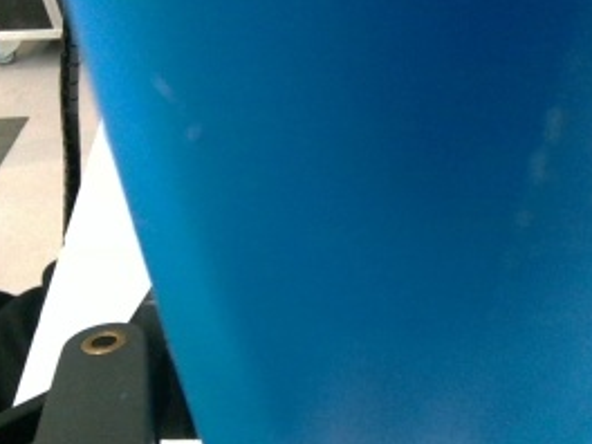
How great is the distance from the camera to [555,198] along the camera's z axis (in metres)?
0.04

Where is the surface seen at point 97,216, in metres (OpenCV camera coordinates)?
(-0.101, -0.003, 0.250)

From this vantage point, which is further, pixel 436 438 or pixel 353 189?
pixel 436 438

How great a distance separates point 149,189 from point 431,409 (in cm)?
4.2

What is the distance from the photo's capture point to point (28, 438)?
72 millimetres

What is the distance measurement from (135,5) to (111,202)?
23.8 centimetres

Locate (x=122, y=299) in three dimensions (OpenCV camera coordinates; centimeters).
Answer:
(-7.5, 3.4, 21.1)

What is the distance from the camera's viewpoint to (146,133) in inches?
1.64

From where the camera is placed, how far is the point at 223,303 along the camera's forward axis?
52 millimetres

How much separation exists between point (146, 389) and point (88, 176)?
0.23 metres

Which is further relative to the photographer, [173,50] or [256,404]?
[256,404]

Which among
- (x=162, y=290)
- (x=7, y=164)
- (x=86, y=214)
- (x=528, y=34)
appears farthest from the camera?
(x=7, y=164)

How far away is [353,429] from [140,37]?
0.169 ft

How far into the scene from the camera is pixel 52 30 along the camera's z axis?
81.12 inches

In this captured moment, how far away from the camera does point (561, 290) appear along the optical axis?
0.05 metres

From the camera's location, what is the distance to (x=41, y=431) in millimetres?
61

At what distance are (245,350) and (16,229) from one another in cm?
136.4

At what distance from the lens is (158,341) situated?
8.0 cm

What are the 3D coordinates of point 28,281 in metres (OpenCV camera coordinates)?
(-0.604, 0.134, 1.100)

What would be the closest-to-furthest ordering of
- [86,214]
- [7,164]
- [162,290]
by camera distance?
[162,290], [86,214], [7,164]

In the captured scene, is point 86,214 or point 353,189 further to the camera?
point 86,214

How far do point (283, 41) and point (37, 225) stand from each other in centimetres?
137.4

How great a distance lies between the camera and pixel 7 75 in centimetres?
188.2
